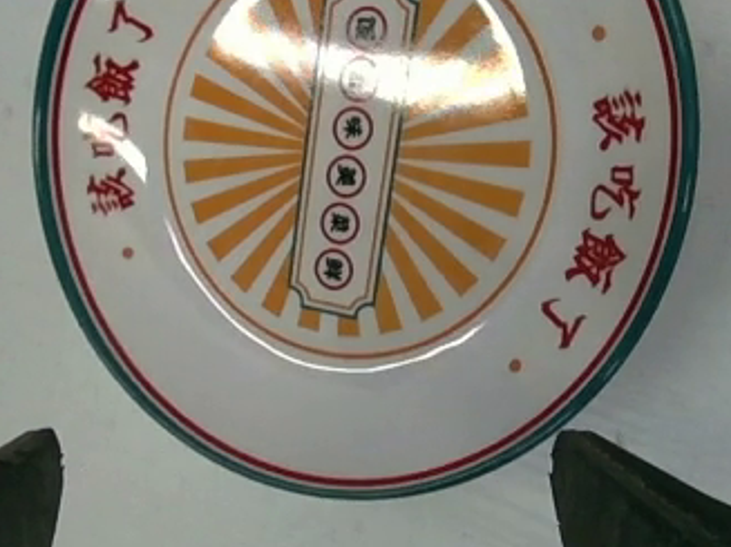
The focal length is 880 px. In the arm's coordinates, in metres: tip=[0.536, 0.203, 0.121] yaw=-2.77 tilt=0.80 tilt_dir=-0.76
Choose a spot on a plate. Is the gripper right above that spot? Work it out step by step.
Plate: pixel (369, 114)
Where the gripper would land: (462, 349)
Gap right in the image ≈ -0.028 m
Gap up in the image ≈ 0.067 m
Image right, in the arm's axes = (cos(yaw), sin(yaw)) = (cos(-2.77), sin(-2.77)) = (-0.932, -0.363)
Image up, in the arm's axes = (-sin(yaw), cos(yaw)) = (0.363, -0.932)
Move = gap right × image right + gap up × image up = -0.028 × (-0.932, -0.363) + 0.067 × (0.363, -0.932) = (0.050, -0.052) m
Target = tip + move = (0.536, 0.203) + (0.050, -0.052) = (0.586, 0.151) m
Distance to move = √(0.050² + (-0.052)²) = 0.072 m
Lined up (within 0.02 m)? 0.072 ≥ 0.02, so no
